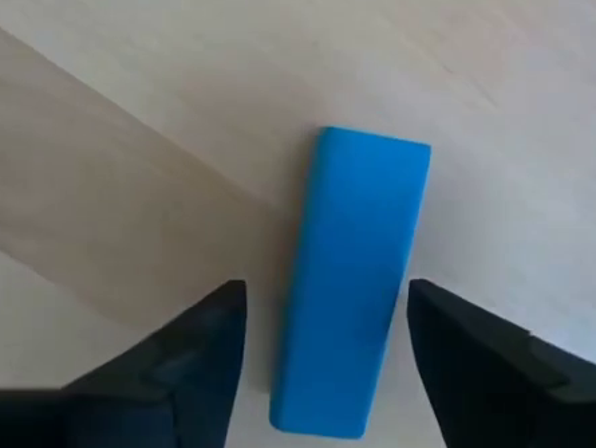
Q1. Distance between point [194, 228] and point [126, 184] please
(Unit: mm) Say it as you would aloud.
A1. Twenty-one millimetres

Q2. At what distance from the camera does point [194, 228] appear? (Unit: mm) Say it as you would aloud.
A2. One hundred fifteen millimetres

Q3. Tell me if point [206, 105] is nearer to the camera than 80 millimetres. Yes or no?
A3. No

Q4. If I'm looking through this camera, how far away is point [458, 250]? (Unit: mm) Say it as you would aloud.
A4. One hundred twenty-one millimetres

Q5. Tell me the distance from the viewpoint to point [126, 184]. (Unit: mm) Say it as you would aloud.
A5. One hundred eleven millimetres

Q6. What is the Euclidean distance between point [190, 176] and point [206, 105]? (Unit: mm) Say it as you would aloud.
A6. Eighteen millimetres

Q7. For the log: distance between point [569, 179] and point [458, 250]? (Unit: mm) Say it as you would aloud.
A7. Thirty-five millimetres

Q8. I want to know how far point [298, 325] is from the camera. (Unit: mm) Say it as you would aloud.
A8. One hundred eight millimetres

